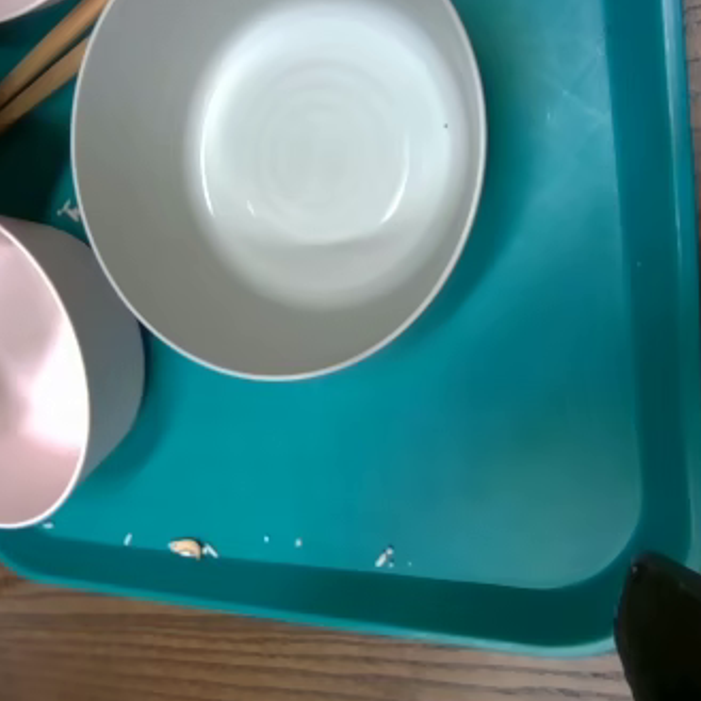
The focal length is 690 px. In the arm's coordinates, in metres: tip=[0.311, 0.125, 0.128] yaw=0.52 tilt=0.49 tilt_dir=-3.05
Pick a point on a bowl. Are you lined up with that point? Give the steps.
Bowl: pixel (7, 393)
Going straight down, the gripper lands at: (474, 359)
Error right in the picture ≈ -0.196 m
Error up in the picture ≈ -0.039 m
Picture right, in the arm's axes = (cos(yaw), sin(yaw)) = (cos(0.52), sin(0.52)) = (0.868, 0.497)
Picture up, in the arm's axes = (-sin(yaw), cos(yaw)) = (-0.497, 0.868)
Move = error right · picture right + error up · picture up = -0.196 · (0.868, 0.497) + (-0.039) · (-0.497, 0.868) = (-0.151, -0.131) m
New position = tip + move = (0.311, 0.125) + (-0.151, -0.131) = (0.160, -0.006) m
Distance to move = √((-0.151)² + (-0.131)²) = 0.200 m
Lined up (within 0.02 m)? 0.200 ≥ 0.02, so no
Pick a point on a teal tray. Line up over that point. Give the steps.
Teal tray: pixel (495, 452)
Going straight down, the gripper lands at: (474, 359)
Error right in the picture ≈ 0.009 m
Error up in the picture ≈ -0.028 m
Picture right, in the arm's axes = (cos(yaw), sin(yaw)) = (cos(0.52), sin(0.52)) = (0.868, 0.497)
Picture up, in the arm's axes = (-sin(yaw), cos(yaw)) = (-0.497, 0.868)
Move = error right · picture right + error up · picture up = 0.009 · (0.868, 0.497) + (-0.028) · (-0.497, 0.868) = (0.022, -0.020) m
New position = tip + move = (0.311, 0.125) + (0.022, -0.020) = (0.333, 0.105) m
Distance to move = √(0.022² + (-0.020)²) = 0.030 m
Lined up before the move (within 0.02 m)? 0.030 ≥ 0.02, so no
